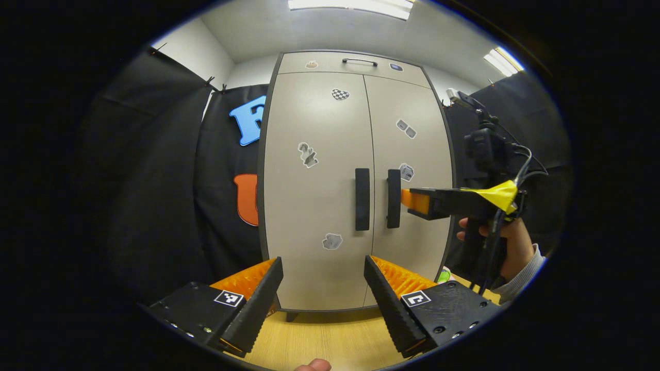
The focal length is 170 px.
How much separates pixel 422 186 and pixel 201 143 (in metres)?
1.002

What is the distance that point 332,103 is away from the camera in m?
0.344

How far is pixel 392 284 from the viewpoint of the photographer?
9.1 centimetres

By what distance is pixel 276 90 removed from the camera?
332 mm

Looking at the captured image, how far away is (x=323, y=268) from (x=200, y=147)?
2.863ft

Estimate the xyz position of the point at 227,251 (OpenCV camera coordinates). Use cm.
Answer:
(-51.4, 36.1, 66.1)

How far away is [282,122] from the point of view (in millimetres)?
334

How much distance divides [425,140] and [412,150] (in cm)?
5.8

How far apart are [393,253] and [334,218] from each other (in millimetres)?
184

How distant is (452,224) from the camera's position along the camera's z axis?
14.59 inches

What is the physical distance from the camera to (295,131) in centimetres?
33.7

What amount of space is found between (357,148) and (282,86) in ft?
0.868

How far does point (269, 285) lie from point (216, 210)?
2.476ft

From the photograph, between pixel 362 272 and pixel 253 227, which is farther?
pixel 253 227

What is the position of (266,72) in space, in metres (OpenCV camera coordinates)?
(-0.418, -0.880, 0.781)

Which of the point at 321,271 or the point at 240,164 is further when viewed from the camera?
the point at 240,164

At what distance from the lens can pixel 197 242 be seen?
570 mm

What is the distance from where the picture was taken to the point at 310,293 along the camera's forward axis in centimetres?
33.8

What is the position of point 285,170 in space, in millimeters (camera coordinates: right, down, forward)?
(-91, -42, 335)

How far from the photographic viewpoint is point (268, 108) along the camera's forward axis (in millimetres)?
330

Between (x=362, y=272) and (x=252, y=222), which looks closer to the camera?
(x=362, y=272)
